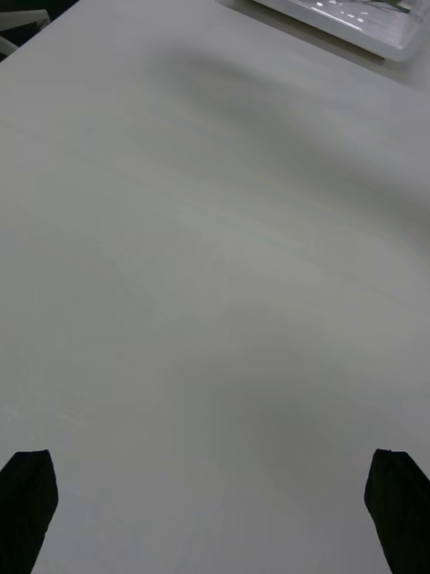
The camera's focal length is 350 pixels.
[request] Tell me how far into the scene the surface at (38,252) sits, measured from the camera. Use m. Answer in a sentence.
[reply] From the lens, the surface at (38,252) is about 0.372 metres away.
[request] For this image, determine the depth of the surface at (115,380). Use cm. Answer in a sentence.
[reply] Measured from the camera, the surface at (115,380) is 33.0 centimetres away.
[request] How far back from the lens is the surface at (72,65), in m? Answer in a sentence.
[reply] The depth of the surface at (72,65) is 0.500 metres.
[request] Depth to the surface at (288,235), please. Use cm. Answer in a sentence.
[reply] Seen from the camera, the surface at (288,235) lies at a depth of 43.3 centimetres.
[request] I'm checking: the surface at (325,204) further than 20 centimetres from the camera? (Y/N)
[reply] Y.
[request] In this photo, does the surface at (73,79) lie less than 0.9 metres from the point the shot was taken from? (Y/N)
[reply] Y.
